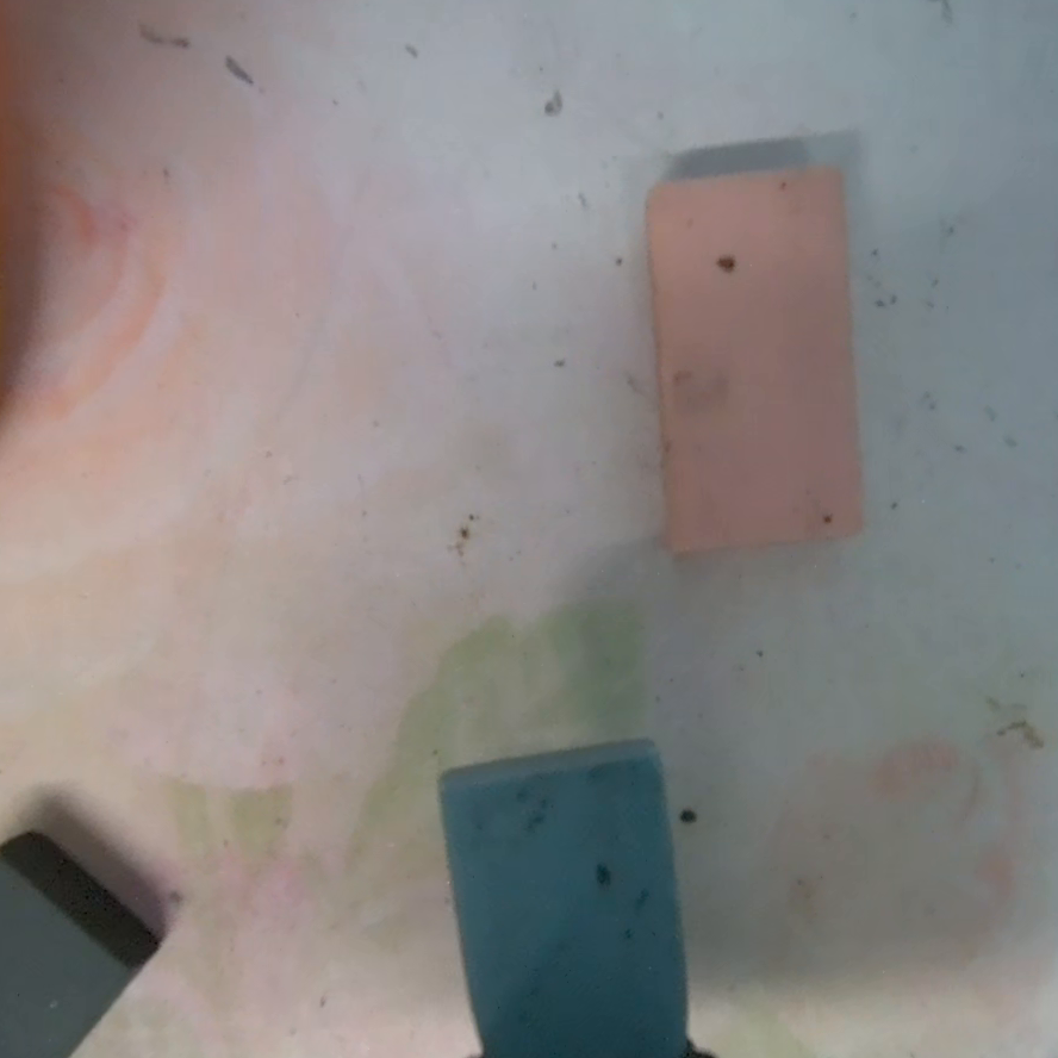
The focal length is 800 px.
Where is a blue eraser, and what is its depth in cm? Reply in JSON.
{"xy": [562, 869], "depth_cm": 8.6}
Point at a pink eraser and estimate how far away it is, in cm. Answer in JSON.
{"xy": [745, 238], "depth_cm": 10.4}
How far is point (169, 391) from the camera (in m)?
0.12
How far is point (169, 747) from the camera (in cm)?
11.9
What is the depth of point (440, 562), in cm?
11.7
